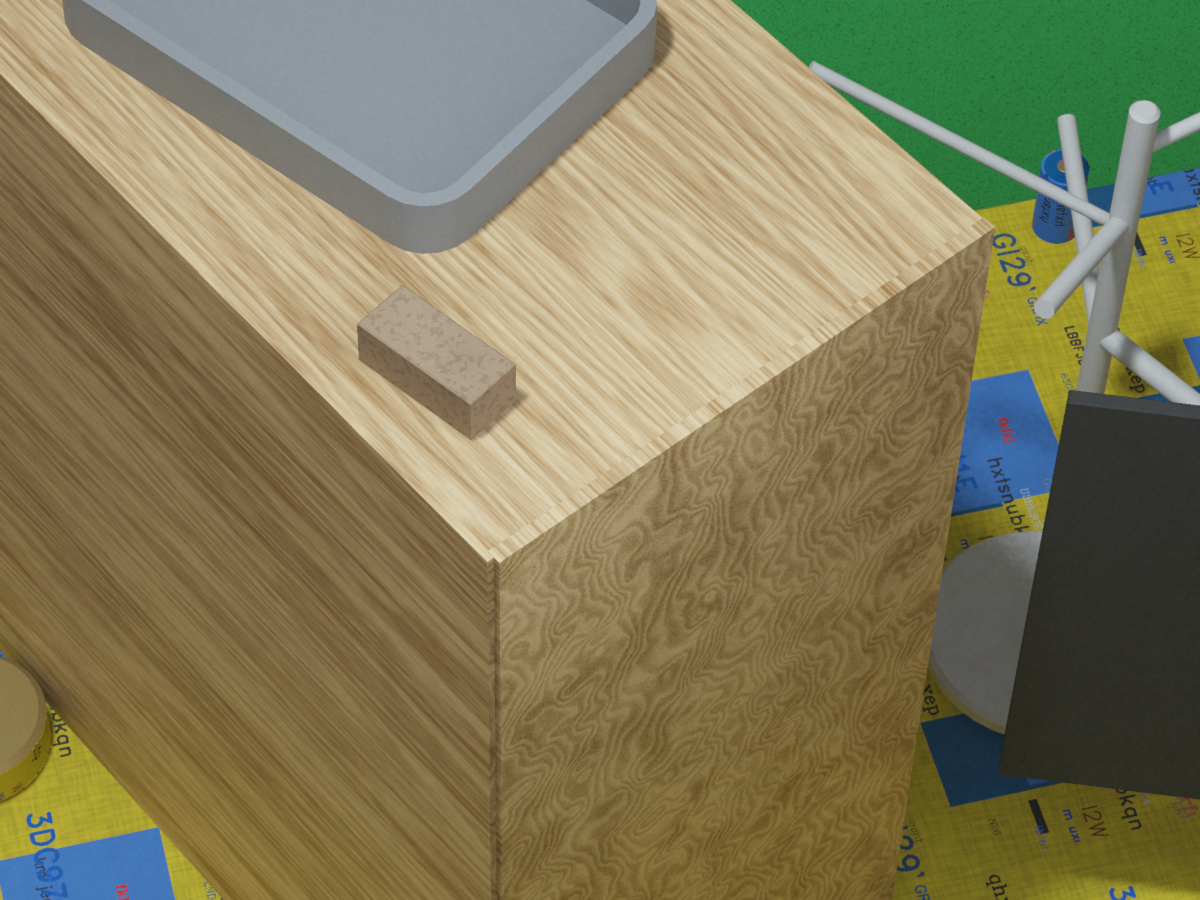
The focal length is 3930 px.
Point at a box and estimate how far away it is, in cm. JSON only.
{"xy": [436, 362], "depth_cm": 161.3}
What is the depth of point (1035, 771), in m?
2.054
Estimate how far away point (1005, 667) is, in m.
2.248
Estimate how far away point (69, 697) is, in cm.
219.5
